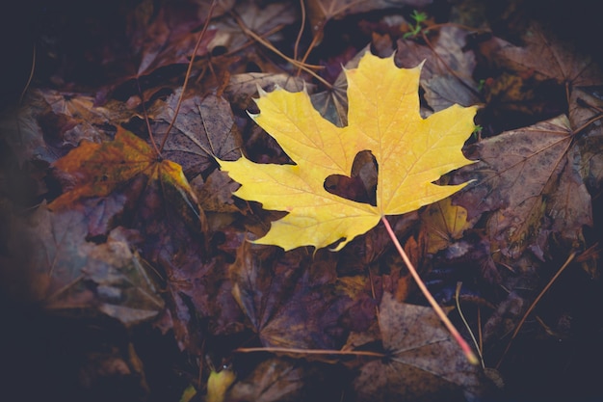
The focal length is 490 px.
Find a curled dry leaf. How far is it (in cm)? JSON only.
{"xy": [528, 187], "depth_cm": 25.7}
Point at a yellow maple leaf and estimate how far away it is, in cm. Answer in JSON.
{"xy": [338, 150], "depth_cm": 24.2}
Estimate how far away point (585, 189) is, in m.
0.254
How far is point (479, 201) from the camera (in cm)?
25.7
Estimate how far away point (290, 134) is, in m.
0.241
